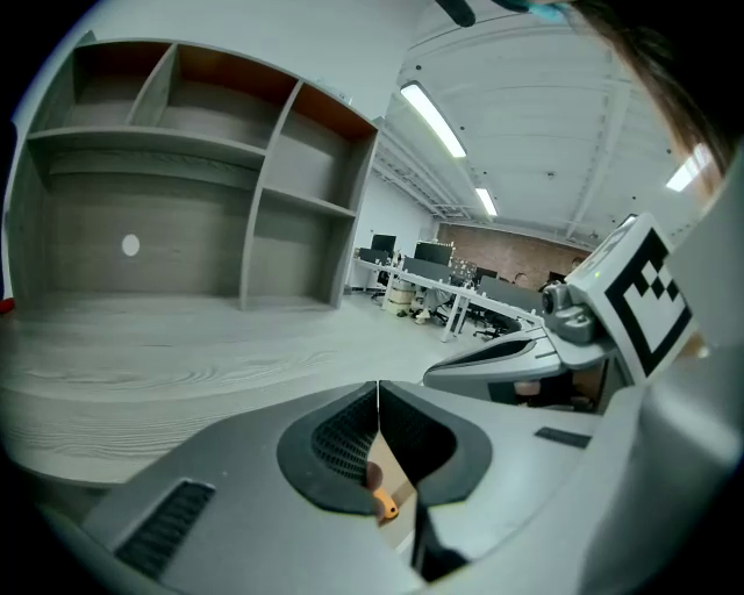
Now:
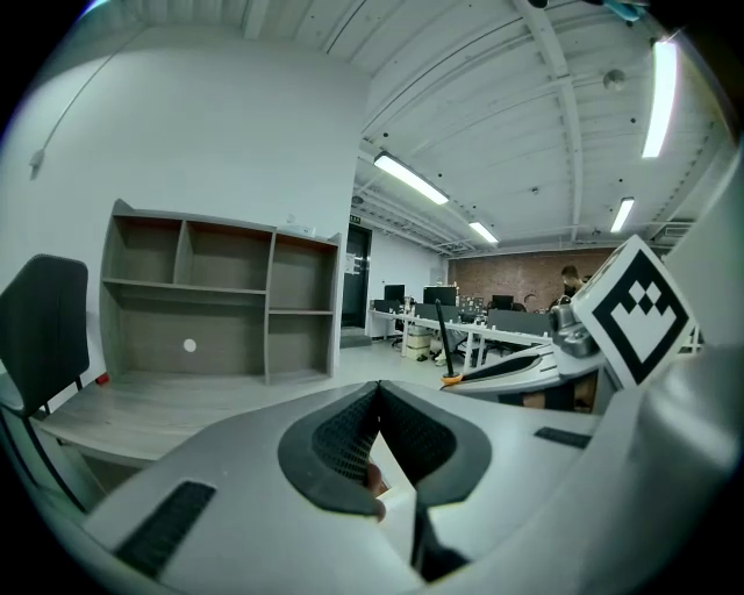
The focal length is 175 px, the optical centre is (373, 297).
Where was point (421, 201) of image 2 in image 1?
[435, 149]
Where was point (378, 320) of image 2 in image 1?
[361, 269]
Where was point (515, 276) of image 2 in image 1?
[503, 254]
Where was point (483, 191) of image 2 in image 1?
[499, 159]
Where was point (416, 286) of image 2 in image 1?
[408, 240]
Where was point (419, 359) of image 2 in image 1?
[399, 315]
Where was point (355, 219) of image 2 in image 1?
hidden
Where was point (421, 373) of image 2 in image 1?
[400, 329]
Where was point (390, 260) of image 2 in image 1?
[381, 210]
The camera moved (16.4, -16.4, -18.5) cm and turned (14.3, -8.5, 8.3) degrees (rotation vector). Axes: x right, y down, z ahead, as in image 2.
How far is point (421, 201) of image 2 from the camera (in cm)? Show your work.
Match in image 1: (435, 149)
Lens distortion: too large to triangulate
Depth by eye ≈ 287.9 cm
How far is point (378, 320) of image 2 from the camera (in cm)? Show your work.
Match in image 1: (361, 269)
Lens distortion: small
With the camera's turn undone = (361, 269) rotated by (-14.3, 8.5, -8.3) degrees = (386, 313)
Disparity in x = 386 - 378 = 8 px, too small to triangulate
Depth by eye ≈ 403.0 cm
